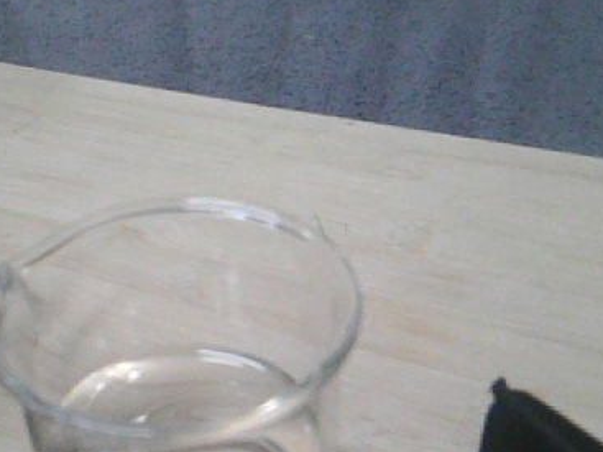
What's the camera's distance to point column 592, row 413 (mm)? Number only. 169
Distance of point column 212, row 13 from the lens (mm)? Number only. 443
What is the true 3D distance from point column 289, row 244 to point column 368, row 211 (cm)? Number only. 2.9
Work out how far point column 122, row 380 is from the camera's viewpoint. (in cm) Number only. 17.2
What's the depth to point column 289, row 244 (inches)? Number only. 8.6
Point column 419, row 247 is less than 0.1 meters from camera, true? no
